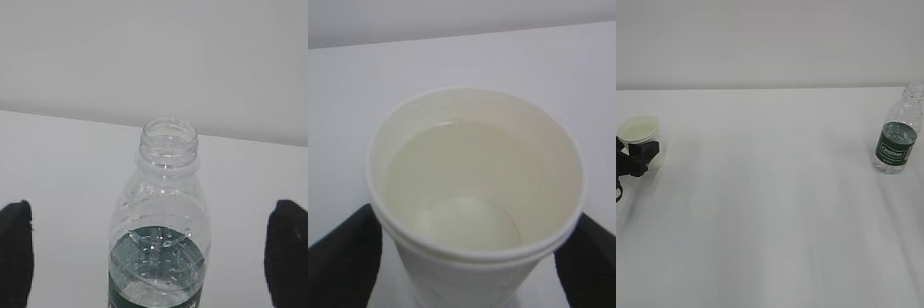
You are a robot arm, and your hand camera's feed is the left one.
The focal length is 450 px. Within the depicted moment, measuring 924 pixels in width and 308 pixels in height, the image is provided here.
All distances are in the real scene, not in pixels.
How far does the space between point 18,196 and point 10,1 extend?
0.773 feet

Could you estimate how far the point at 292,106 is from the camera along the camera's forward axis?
1.817 ft

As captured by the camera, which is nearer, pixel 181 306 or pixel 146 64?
pixel 181 306

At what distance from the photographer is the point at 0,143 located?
50.9cm

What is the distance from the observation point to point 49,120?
55.7 cm

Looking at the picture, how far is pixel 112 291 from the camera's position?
265 mm

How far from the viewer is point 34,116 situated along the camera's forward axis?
1.839 ft

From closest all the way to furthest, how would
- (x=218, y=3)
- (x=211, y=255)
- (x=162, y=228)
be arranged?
(x=162, y=228) < (x=211, y=255) < (x=218, y=3)

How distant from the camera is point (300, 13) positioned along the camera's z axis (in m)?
0.48

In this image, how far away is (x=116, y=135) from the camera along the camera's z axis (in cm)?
54.0

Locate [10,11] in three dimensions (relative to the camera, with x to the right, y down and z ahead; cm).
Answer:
(-17.0, -16.9, 52.1)

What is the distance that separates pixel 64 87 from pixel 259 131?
0.849ft

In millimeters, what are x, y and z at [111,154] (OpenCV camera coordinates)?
(-48, 0, 505)

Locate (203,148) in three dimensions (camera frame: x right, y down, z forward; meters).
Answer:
(0.059, -0.007, 0.527)

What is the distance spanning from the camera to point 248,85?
0.54 meters

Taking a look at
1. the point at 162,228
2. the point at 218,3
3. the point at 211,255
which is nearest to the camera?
the point at 162,228

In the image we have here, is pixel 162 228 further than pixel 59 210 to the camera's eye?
No

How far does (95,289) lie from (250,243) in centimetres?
14.2

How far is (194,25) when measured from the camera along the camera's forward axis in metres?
0.51

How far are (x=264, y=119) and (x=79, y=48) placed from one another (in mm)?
248

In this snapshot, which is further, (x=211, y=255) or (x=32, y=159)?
(x=32, y=159)

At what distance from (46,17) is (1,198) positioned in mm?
223

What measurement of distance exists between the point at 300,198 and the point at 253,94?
0.495 ft
